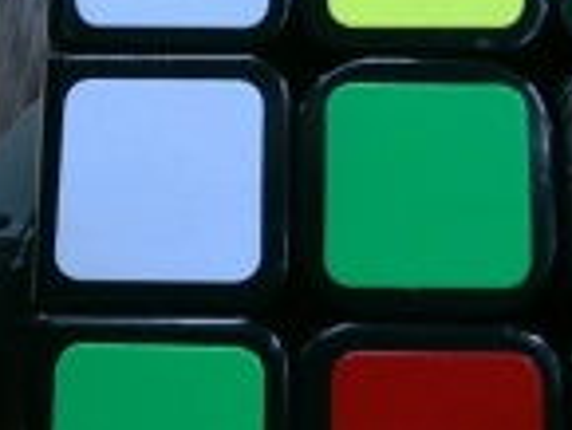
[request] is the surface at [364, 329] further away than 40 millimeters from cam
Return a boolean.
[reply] true
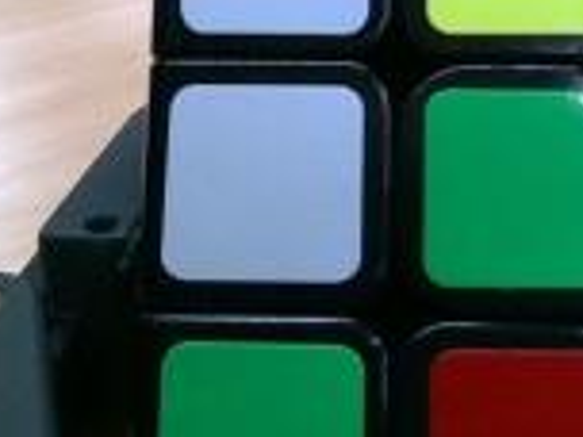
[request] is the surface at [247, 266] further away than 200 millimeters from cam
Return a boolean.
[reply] false
